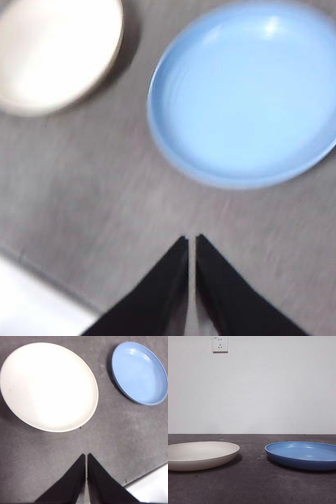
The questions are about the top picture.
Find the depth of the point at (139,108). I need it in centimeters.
40.7 centimeters
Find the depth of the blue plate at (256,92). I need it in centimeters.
35.9 centimeters
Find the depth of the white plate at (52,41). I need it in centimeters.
47.7 centimeters
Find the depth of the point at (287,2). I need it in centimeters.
38.4 centimeters
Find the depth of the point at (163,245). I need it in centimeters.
35.1 centimeters
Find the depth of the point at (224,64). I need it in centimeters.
37.9 centimeters
